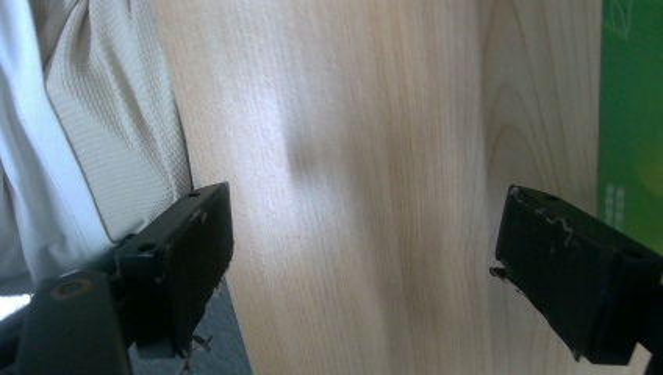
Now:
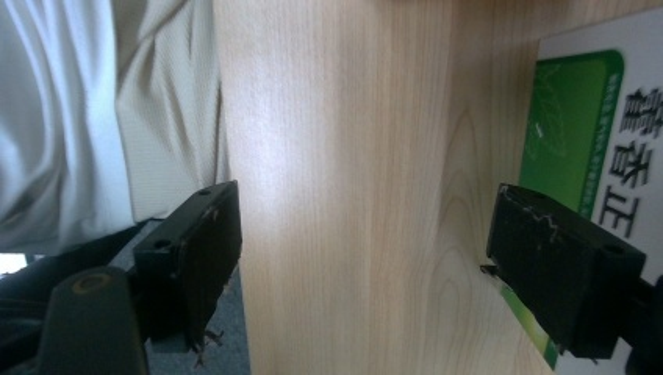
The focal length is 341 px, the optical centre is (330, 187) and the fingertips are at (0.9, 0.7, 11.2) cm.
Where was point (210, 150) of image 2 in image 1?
[177, 143]
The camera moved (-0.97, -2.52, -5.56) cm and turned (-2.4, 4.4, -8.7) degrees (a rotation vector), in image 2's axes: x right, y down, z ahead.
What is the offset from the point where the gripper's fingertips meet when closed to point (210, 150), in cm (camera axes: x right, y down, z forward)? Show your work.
Match in image 1: (177, 143)
Lens distortion: small
Corrected for the turn = (177, 143) rotated by (2.4, -4.4, 8.7) degrees = (153, 101)
Parallax in x = 153 − 210 = -57 px
Pixels from centre = 153 − 330 = -177 px
Depth = (focal length × move right − pixels from centre × move ahead) / parallax = (341 × (-0.97) − (-177) × (-5.56)) / (-57) = (-330.77 − 984.12) / (-57) = -1314.89 / (-57) = 23.1 cm
Right of the camera = (x − centre x) × depth / focal length = (210 − 330) × 23.1 / 341 = -8.1 cm
Down from the camera = (y − centre y) × depth / focal length = (150 − 187) × 23.1 / 341 = -2.5 cm
From the fingertips = (right, down, depth) − fingertips = (-8.1, -2.5, 23.1) − (0.9, 0.7, 11.2) = (-9.0, -3.2, 11.9) cm
Would the fingertips close on that exact spot? no
